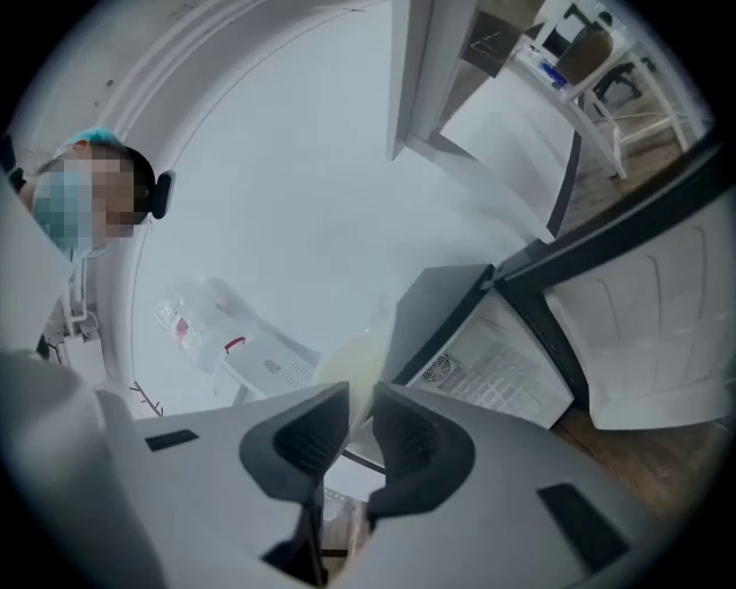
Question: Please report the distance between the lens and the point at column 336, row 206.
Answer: Depth: 62.3 cm.

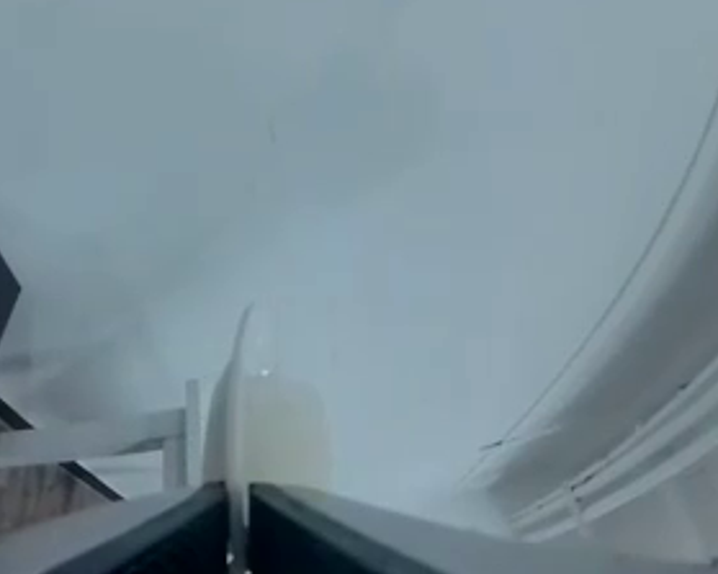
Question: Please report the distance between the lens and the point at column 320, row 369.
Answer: Depth: 107.5 cm.

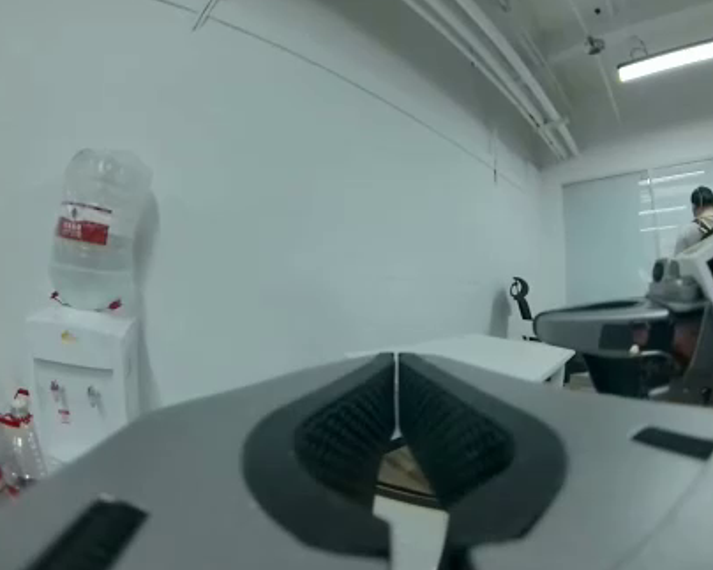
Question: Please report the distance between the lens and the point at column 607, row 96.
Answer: Depth: 182.9 cm.

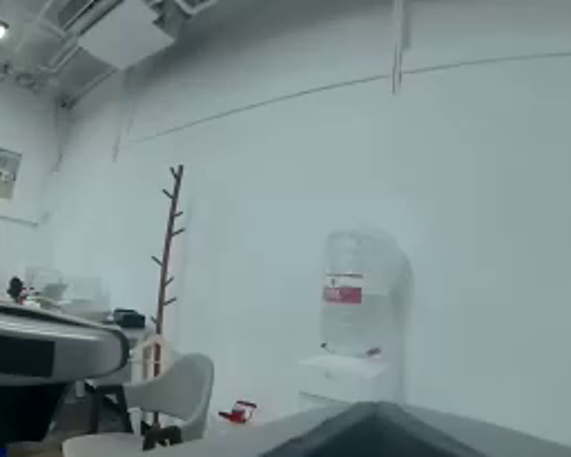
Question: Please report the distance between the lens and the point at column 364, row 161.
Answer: Depth: 145.2 cm.

